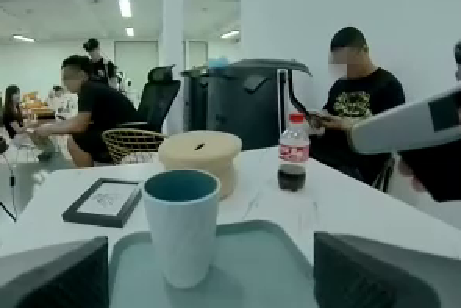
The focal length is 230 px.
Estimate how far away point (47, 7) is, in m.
3.730
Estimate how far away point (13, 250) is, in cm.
26.7
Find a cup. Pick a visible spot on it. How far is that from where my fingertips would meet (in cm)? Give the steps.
Where the fingertips would meet: pixel (227, 230), depth: about 11.0 cm
Cup: pixel (182, 224), depth: about 20.5 cm
Forward = object depth - fingertip depth = 20.5 - 11.0 = 9.5 cm
Right of the fingertips: about -3.4 cm
Down from the fingertips: about 4.0 cm
Distance = sqrt(forward^2 + right^2 + down^2) = sqrt(9.5^2 + (-3.4)^2 + 4.0^2) = 10.9 cm
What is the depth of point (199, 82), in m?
2.075
